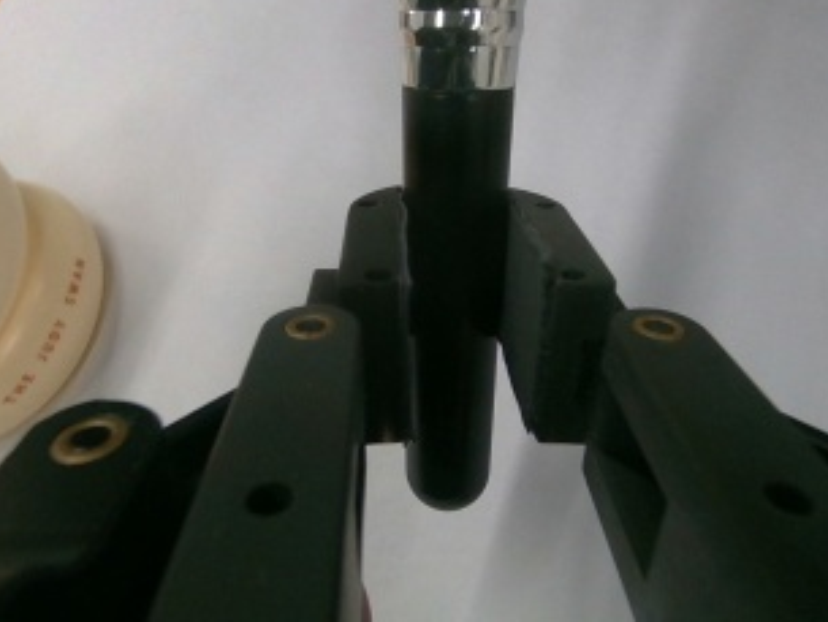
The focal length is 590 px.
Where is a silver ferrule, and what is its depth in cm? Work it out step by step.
Pixel: (460, 25)
Edge pixels: (403, 29), (519, 29)
Size in the image = 519 − 403 = 116 px
Actual size ≈ 1.9 cm
Depth = focal length × actual size ÷ size in the image = 590 × 1.9 ÷ 116 = 9.7 cm
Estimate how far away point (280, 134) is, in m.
0.230
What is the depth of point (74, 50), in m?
0.297
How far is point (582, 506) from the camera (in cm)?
14.8
